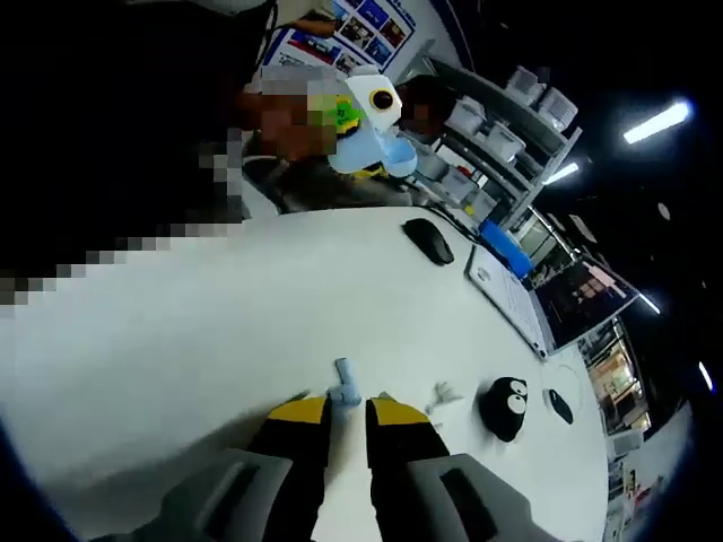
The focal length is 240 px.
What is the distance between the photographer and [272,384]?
11.7cm

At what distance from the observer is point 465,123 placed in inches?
59.12

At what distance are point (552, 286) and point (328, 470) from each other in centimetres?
71.9

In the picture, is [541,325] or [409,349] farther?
[541,325]

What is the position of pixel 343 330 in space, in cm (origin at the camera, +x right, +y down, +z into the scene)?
(-0.6, 3.2, 17.0)

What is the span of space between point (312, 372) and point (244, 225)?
0.463ft

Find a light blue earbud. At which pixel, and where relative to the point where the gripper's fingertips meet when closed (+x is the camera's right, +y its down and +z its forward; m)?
(346, 381), offset (-0.015, 0.003, 0.011)

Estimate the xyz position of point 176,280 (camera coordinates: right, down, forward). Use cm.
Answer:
(-11.3, -0.4, 12.3)

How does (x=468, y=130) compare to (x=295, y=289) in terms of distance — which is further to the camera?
(x=468, y=130)

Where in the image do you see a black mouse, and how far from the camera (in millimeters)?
[427,239], 348 millimeters

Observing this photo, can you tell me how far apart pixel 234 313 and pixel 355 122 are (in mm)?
134

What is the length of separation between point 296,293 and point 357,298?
0.06 m

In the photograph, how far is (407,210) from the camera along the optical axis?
48.3 cm

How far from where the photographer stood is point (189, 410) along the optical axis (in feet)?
0.27

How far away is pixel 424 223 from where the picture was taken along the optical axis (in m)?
0.36

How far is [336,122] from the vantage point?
118mm

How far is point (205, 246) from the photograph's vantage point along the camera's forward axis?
15.4 centimetres

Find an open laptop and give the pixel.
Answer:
(531,305)

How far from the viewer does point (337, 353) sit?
15.3 cm

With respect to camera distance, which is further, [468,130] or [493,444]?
[468,130]
